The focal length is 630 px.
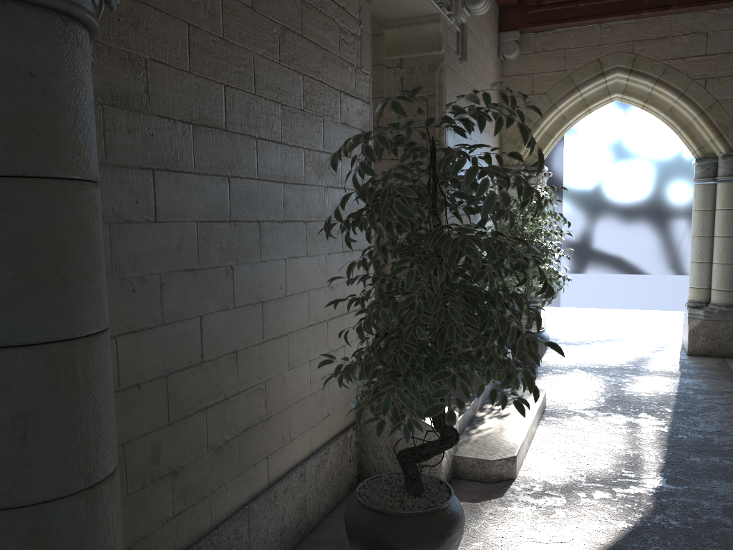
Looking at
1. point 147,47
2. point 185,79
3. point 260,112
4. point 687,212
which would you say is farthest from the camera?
point 687,212

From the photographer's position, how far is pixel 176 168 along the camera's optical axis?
172 cm

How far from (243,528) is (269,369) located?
0.53 m

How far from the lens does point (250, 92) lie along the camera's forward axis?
6.71 feet

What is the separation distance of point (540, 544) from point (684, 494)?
2.84 ft

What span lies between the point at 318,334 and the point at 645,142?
20.1 ft

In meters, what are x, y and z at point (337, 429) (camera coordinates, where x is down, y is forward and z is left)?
(0.55, 2.77, 0.13)

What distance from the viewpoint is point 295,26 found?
7.56ft

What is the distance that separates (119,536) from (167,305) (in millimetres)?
772

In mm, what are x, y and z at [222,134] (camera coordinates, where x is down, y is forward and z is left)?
(-511, 1913, 435)

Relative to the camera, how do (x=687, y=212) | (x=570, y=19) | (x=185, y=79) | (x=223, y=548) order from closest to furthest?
(x=185, y=79) < (x=223, y=548) < (x=570, y=19) < (x=687, y=212)

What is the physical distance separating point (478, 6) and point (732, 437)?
322 cm

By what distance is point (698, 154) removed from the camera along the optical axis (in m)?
5.61

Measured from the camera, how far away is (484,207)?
1.71m

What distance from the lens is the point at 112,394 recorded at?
1.03 m

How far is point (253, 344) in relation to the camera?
6.94ft

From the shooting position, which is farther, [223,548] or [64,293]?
[223,548]

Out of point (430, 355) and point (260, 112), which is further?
point (260, 112)

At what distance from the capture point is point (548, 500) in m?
2.77

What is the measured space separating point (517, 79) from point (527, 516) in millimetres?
4522

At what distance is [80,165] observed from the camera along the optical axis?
3.06ft

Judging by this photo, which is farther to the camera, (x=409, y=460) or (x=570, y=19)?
(x=570, y=19)

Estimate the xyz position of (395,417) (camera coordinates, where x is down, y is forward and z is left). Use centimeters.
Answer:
(34, 189, -9)
